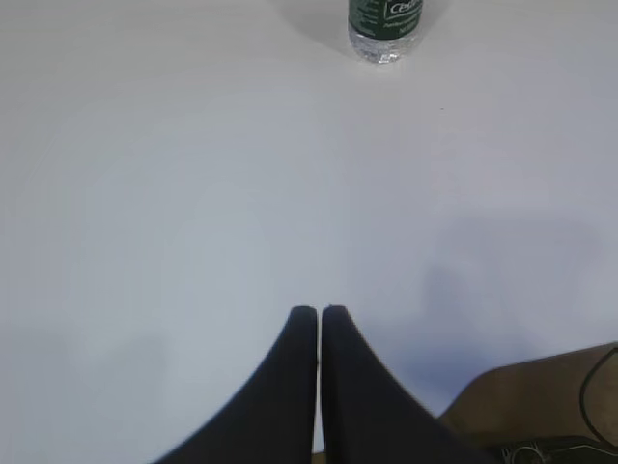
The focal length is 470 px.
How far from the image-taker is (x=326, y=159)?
369 mm

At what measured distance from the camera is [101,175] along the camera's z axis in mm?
373

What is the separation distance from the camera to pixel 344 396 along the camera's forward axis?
0.259 feet

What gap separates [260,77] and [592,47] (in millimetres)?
280

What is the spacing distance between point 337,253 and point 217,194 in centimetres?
10.2

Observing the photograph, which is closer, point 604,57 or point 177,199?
point 177,199

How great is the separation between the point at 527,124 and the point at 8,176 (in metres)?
0.409

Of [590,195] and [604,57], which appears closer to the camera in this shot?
[590,195]

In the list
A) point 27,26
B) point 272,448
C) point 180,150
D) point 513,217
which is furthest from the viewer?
point 27,26

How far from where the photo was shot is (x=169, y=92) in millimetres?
406

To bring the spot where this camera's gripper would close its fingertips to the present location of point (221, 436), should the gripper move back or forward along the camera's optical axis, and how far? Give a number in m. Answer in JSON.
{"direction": "back", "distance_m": 0.053}

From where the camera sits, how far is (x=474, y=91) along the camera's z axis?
0.389 m

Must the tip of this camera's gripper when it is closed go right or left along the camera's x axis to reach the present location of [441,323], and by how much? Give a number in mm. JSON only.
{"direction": "right", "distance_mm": 84}

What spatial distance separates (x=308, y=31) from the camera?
0.427m

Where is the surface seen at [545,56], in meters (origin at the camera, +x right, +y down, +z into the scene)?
(0.196, -0.132, 0.399)

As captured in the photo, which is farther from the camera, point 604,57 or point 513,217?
point 604,57

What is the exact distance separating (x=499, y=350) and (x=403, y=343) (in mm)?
60

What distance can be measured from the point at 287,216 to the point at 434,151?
0.408 feet

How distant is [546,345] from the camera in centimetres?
30.1

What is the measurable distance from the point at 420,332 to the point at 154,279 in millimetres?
185

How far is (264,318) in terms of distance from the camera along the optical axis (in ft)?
1.045

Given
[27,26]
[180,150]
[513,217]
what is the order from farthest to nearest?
[27,26] > [180,150] > [513,217]

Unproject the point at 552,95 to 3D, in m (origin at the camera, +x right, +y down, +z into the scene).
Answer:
(0.194, -0.096, 0.382)

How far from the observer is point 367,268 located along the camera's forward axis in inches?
12.95

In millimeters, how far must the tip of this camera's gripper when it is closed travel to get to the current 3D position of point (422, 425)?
52

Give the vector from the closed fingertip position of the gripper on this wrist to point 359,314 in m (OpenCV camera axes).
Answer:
(0.031, 0.034, 0.195)

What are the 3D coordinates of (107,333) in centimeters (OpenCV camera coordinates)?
(-13.5, 7.8, 32.0)
